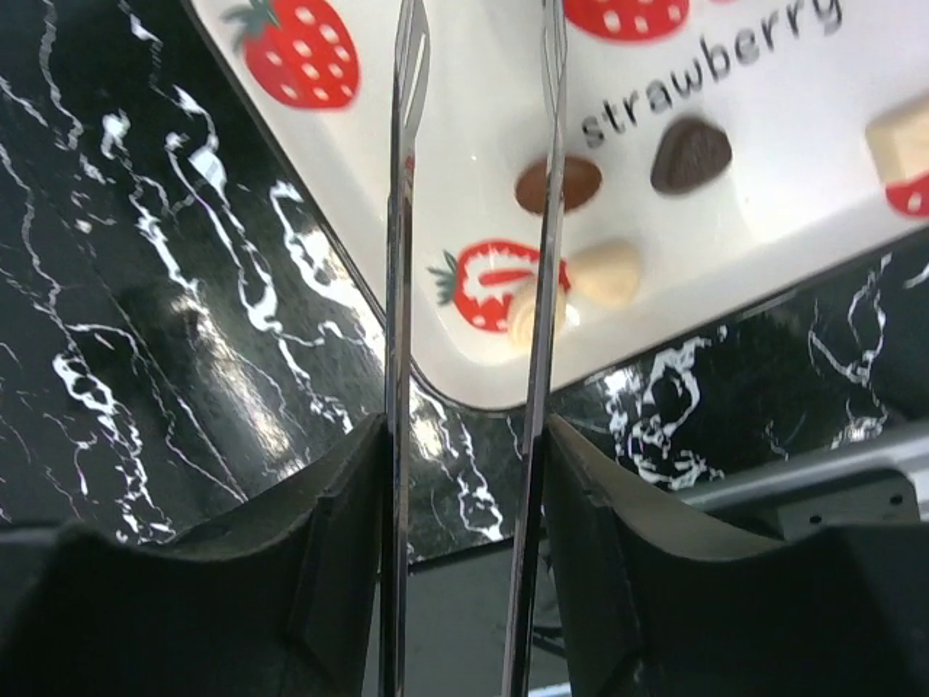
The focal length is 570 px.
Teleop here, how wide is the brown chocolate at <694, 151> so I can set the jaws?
2.8 cm
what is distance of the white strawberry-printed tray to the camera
23.1 cm
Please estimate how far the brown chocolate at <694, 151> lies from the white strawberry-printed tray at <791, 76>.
4.9 cm
